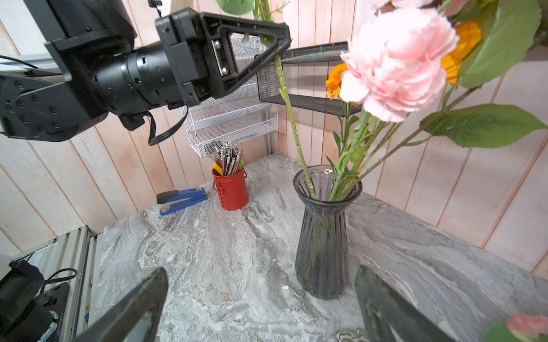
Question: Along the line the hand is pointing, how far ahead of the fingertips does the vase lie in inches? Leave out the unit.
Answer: 5.8

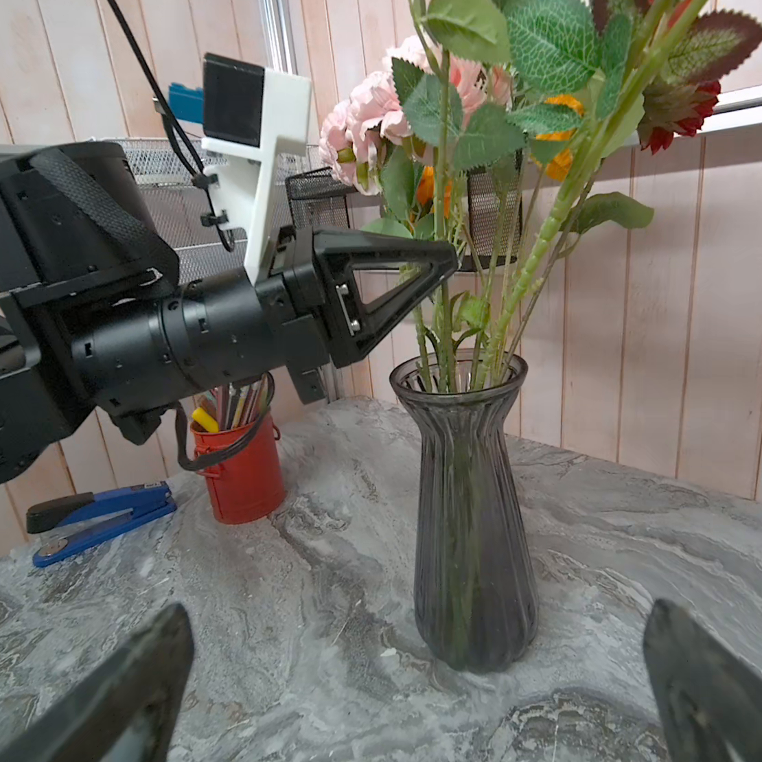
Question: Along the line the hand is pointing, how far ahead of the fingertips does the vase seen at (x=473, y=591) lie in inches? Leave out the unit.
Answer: 6.8

